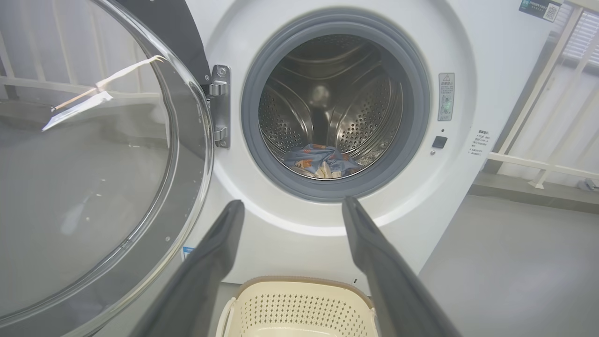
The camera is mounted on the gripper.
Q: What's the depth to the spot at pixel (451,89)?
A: Around 374 mm.
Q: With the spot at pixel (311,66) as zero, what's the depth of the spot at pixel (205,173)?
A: Around -395 mm.
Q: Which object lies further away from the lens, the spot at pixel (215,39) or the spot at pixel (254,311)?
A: The spot at pixel (254,311).
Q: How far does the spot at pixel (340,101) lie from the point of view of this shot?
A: Around 693 mm.
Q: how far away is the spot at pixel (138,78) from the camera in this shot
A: Around 204 mm.
